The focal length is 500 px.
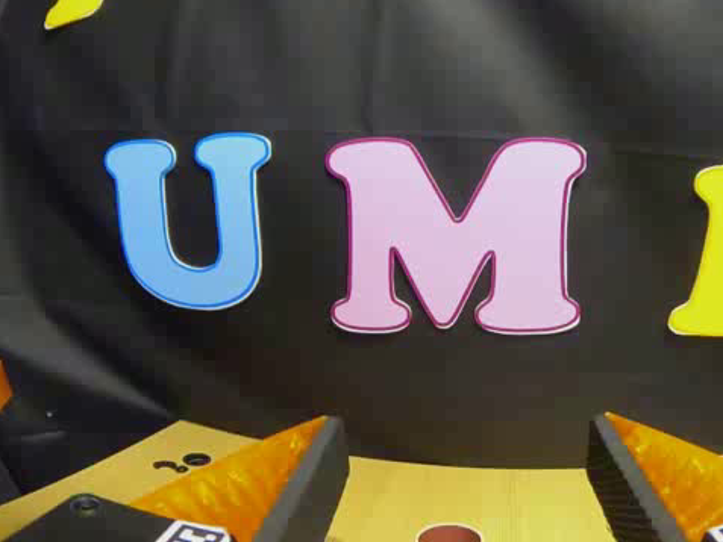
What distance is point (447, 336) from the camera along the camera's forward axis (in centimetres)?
68.8

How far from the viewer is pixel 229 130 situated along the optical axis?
703 millimetres

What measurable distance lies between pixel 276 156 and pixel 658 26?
593mm

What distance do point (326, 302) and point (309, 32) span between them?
0.46m

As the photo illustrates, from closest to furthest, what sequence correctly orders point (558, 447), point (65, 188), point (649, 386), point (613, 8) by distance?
point (613, 8) → point (649, 386) → point (558, 447) → point (65, 188)

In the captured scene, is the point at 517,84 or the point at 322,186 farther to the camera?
the point at 322,186

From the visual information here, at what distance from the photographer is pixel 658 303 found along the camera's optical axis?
585mm

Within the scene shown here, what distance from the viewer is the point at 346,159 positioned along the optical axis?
2.171ft

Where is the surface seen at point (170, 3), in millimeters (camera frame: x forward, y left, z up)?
(675, 360, 494)

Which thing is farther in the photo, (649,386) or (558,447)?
(558,447)

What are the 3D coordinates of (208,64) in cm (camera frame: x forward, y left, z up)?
(68.7, 26.1, 35.8)

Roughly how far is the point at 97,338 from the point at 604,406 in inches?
36.90

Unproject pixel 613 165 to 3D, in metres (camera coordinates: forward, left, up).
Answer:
(0.560, -0.328, 0.152)

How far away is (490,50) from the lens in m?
0.57

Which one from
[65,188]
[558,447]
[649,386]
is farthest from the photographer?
[65,188]

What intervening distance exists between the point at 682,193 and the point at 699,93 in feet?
0.54

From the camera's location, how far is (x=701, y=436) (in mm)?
616

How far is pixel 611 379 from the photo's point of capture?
63.5 centimetres

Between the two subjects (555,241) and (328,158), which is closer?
(555,241)

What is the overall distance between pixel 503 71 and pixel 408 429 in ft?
2.10

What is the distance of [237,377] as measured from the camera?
833 mm

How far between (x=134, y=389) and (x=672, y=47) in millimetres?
1194

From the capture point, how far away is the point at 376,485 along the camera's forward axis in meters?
0.75
